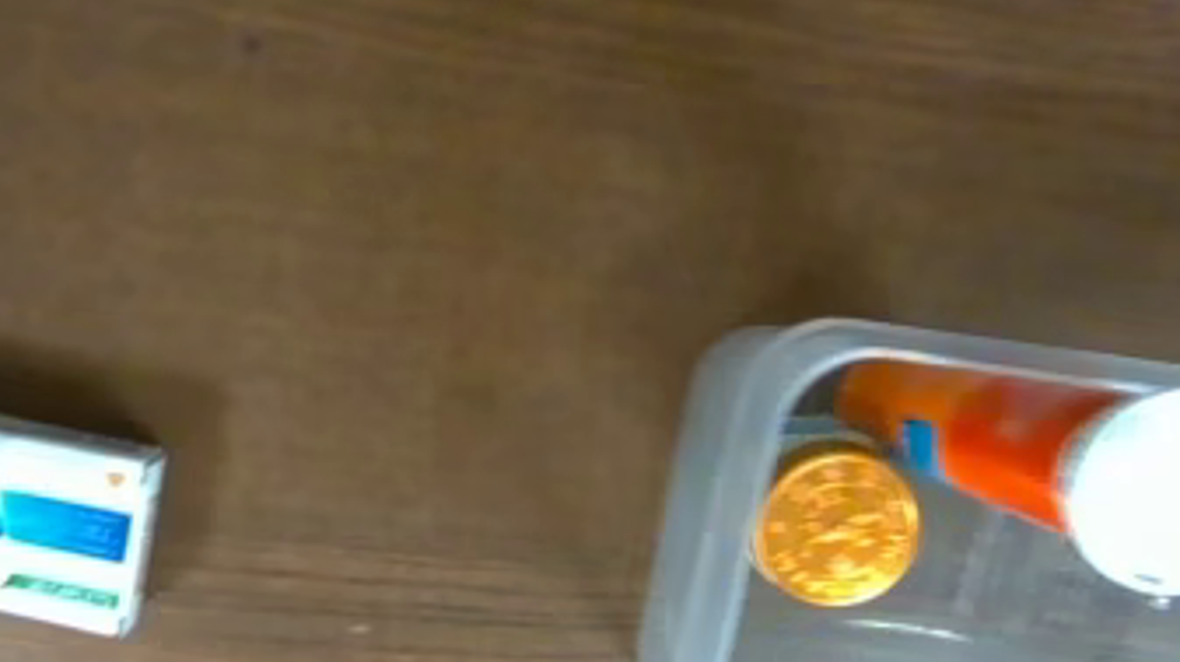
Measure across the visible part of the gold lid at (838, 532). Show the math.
Real size ≈ 3.8 cm
Edges: (804, 601), (876, 456)
Size in pixels = √((876 − 804)² + (601 − 456)²) = 162 px
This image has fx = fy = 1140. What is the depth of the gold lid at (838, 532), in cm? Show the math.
Distance from the camera = focal length × real size ÷ size in pixels = 1140 × 3.8 ÷ 162 = 26.7 cm
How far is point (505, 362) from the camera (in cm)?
31.7
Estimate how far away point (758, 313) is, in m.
0.313
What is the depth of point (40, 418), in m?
0.322
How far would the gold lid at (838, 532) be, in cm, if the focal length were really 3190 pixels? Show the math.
Distance from the camera = focal length × real size ÷ size in pixels = 3190 × 3.8 ÷ 162 = 74.8 cm
